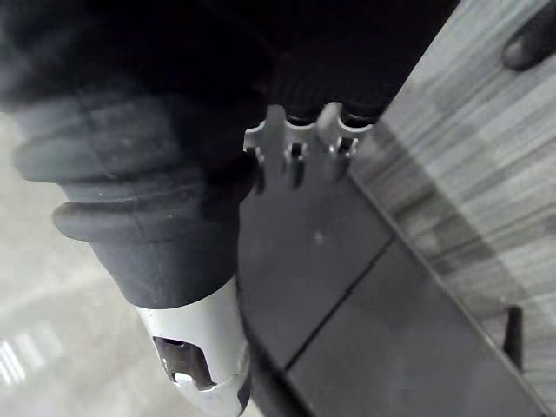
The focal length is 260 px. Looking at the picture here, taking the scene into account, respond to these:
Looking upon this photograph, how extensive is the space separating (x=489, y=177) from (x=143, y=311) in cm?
65.0

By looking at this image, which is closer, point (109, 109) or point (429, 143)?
point (109, 109)

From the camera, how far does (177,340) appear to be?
2.77 inches

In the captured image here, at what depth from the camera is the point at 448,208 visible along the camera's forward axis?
1.918 ft

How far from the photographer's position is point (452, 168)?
1.796ft

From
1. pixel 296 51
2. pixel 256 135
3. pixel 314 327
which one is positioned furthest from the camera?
pixel 314 327

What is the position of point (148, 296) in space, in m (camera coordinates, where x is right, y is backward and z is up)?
(-0.030, -0.064, -0.019)

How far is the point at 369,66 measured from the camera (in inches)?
2.99

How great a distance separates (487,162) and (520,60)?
173mm

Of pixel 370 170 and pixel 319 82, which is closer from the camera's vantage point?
pixel 319 82

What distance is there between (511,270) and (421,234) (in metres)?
0.18

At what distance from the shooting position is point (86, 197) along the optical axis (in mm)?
54

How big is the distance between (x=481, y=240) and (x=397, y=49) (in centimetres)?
65.4

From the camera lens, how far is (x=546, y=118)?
430 millimetres

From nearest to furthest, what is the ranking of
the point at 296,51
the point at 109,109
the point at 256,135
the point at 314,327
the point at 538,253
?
the point at 109,109 → the point at 296,51 → the point at 256,135 → the point at 314,327 → the point at 538,253

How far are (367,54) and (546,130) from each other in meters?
0.58

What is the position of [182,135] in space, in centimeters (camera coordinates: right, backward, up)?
(-1.7, -5.0, 1.6)

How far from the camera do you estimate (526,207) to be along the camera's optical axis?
49.4 centimetres

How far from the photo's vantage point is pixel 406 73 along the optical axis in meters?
0.09

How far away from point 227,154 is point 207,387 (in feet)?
0.23

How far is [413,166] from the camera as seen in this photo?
0.59 meters

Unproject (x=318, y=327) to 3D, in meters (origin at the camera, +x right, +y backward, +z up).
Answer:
(0.056, -0.308, -0.126)

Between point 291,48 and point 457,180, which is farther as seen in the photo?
point 457,180
